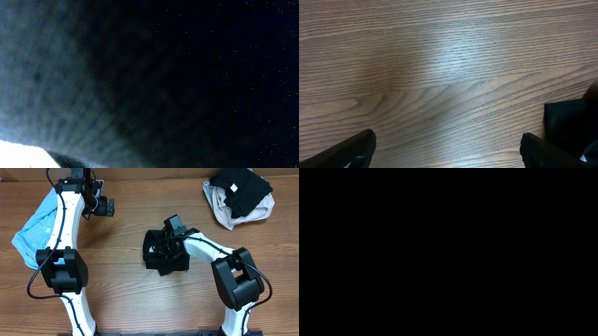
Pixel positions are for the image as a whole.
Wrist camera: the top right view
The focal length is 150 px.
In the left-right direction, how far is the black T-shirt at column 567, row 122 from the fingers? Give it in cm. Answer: Right: 20.2 centimeters.
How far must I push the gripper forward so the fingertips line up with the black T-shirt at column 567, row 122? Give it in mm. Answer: 131 millimeters.
